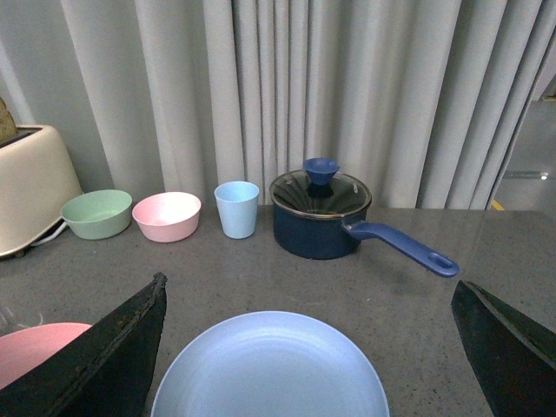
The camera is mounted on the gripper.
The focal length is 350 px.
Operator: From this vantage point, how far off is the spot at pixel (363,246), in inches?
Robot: 23.3
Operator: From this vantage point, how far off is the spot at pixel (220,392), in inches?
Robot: 14.1
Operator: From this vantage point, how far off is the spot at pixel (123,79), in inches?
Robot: 24.3
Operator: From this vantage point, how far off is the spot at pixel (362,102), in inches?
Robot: 23.7
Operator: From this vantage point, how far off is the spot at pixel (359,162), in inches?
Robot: 26.1
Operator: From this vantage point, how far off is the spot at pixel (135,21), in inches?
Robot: 22.7
